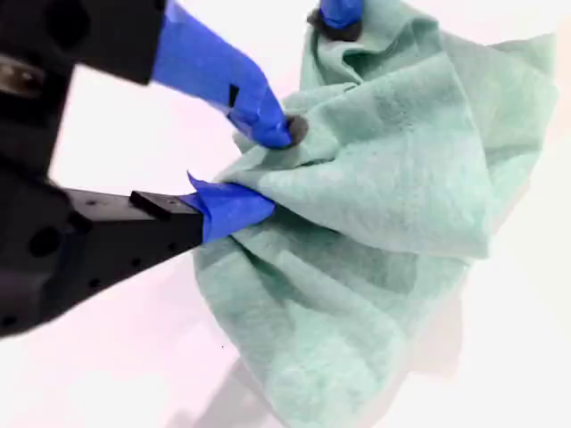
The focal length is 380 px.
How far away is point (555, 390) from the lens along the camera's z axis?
13.3 cm

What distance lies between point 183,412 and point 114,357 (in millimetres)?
56

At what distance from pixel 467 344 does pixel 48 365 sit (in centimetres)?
22.3

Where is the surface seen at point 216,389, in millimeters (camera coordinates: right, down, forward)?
(-40, 91, 176)

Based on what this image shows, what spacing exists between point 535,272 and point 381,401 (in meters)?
0.08

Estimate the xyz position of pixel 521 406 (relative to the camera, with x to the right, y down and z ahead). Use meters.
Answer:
(0.074, 0.075, 0.135)

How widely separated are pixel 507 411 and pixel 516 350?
22mm

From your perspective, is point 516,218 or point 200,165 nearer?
point 516,218

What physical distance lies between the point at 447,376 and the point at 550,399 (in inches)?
1.28

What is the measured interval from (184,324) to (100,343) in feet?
0.18

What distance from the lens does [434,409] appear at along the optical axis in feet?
0.48

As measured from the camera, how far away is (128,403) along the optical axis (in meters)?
0.19

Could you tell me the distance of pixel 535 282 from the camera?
152mm

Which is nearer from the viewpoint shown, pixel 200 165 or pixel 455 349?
pixel 455 349

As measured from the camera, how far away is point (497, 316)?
0.15m

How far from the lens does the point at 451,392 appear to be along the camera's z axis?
14.6cm

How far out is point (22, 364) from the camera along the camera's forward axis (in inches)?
9.10

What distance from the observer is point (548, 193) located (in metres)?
0.17

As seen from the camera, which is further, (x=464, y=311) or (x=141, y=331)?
(x=141, y=331)

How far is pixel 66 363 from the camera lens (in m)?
0.22

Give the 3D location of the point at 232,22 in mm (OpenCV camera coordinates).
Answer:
(-60, -165, 318)
